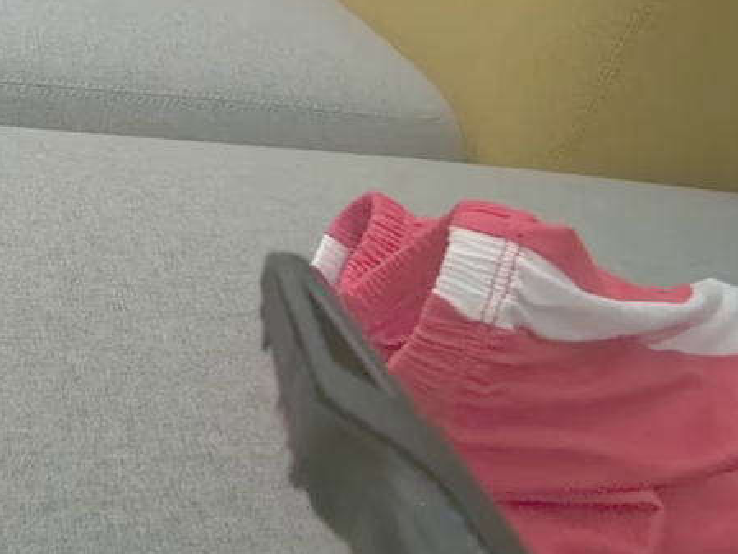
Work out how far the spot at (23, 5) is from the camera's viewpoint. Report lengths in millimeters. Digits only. 620
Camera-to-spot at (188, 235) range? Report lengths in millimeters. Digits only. 365
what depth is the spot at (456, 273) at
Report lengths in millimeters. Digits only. 227
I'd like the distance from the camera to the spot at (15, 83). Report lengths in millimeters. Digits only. 560
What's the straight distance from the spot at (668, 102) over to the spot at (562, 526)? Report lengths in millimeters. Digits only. 586
